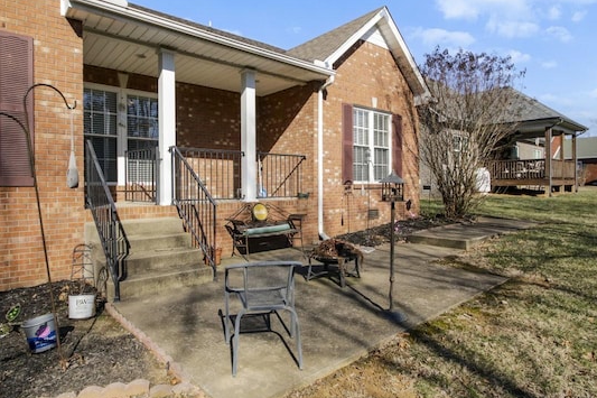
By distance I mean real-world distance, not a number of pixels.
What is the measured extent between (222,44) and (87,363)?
17.3 ft

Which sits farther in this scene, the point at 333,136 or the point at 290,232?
the point at 333,136

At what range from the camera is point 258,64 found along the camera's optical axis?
7.40 m

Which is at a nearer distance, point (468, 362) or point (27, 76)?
point (468, 362)

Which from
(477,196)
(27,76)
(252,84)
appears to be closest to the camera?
(27,76)

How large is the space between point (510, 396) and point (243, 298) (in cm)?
210

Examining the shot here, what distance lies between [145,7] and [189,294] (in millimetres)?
5426

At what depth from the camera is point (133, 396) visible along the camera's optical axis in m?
2.64

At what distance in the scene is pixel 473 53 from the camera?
1031 centimetres

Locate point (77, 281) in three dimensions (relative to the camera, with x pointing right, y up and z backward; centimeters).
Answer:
(-309, -116, -513)

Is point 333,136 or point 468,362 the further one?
point 333,136

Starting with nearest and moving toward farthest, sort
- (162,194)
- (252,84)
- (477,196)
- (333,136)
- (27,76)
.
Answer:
1. (27,76)
2. (162,194)
3. (252,84)
4. (333,136)
5. (477,196)

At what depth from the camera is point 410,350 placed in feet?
11.3

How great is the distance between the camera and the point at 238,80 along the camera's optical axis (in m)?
8.51

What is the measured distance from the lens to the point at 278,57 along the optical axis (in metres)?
7.24

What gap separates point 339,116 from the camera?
914cm

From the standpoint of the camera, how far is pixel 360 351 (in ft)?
10.7

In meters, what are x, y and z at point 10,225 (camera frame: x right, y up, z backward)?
(-3.75, -0.35, -4.73)

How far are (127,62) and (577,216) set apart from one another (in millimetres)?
13064

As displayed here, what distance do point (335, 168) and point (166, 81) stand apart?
4.38 meters

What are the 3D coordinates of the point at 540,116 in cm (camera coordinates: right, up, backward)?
(1157, 398, -1832)

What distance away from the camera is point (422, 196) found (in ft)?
65.5

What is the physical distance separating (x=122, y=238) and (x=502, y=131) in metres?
10.2
